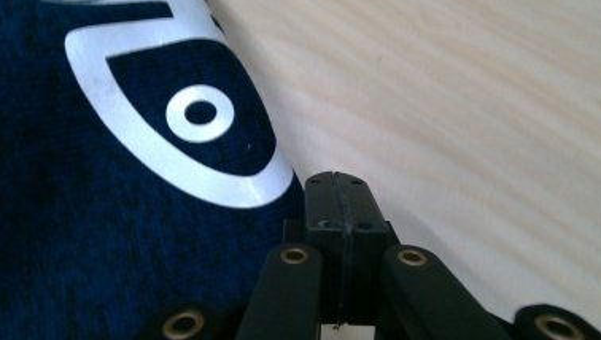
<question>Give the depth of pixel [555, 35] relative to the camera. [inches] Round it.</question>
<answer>6</answer>
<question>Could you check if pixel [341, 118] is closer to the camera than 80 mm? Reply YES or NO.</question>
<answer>NO.</answer>
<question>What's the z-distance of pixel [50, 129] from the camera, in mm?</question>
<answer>122</answer>
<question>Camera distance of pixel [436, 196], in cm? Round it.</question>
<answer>13</answer>
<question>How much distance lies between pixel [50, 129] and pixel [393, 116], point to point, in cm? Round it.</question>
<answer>13</answer>
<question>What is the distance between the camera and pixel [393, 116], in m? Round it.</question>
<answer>0.14</answer>
